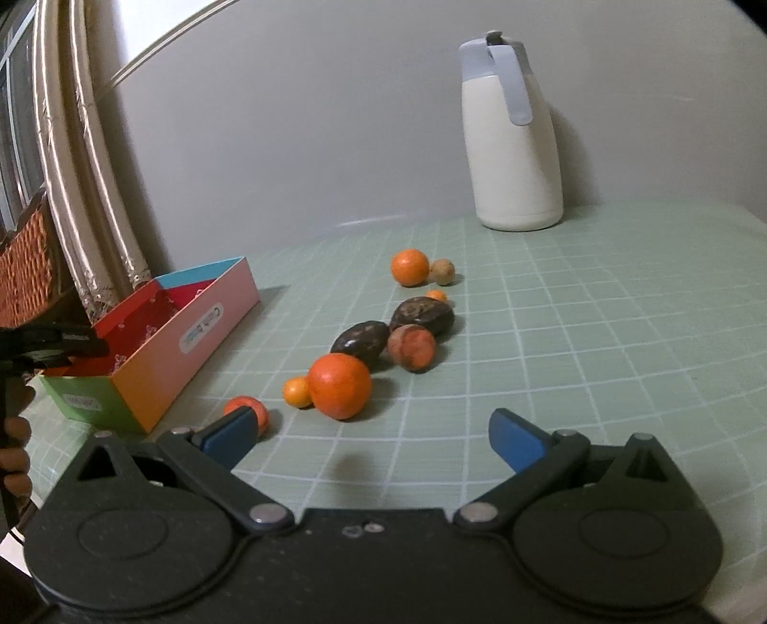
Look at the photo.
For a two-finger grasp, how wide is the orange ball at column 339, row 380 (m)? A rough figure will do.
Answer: To grasp the orange ball at column 339, row 380, the gripper must open about 0.04 m.
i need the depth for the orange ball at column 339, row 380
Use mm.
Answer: The orange ball at column 339, row 380 is at a depth of 203 mm.
